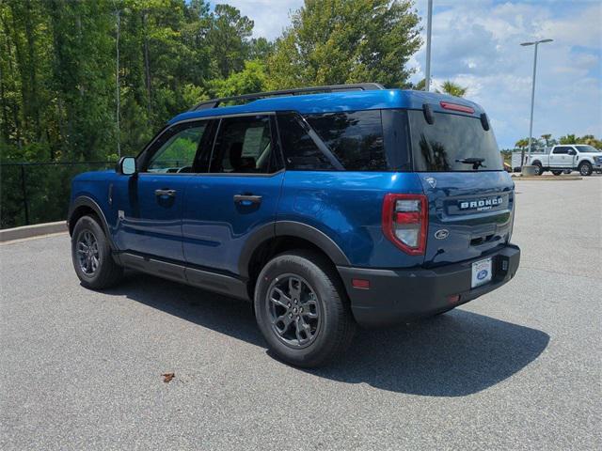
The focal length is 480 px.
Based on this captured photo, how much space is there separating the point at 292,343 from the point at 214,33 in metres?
55.6

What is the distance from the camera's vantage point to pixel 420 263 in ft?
9.90

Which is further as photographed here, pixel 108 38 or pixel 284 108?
pixel 108 38

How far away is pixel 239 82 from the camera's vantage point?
134 feet

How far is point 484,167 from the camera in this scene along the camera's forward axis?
12.3ft

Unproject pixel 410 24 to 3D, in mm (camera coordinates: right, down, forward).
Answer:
(6202, -11365, 26953)

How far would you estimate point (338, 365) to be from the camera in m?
3.52

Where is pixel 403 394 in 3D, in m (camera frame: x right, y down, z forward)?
(0.66, 1.09, 3.08)

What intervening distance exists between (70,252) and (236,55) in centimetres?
5067

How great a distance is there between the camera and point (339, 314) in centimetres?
319

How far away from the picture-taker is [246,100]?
4430 millimetres

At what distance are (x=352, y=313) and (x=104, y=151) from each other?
11790 mm

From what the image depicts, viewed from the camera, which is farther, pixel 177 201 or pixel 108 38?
pixel 108 38

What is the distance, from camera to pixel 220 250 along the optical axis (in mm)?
3887

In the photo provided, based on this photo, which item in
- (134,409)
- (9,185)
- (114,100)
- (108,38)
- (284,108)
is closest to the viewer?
(134,409)

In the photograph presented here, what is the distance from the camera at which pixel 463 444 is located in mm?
2520

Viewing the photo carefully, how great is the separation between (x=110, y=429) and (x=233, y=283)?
4.81 feet

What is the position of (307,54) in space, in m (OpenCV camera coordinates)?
(0.33, -9.29, 25.92)

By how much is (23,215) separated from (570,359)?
10536mm

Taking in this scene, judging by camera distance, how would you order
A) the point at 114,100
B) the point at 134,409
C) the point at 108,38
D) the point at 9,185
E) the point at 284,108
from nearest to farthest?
the point at 134,409 < the point at 284,108 < the point at 9,185 < the point at 108,38 < the point at 114,100

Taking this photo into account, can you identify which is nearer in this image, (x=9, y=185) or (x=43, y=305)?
(x=43, y=305)

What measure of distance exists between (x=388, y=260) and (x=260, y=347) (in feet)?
4.72

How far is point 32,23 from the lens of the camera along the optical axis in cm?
1216
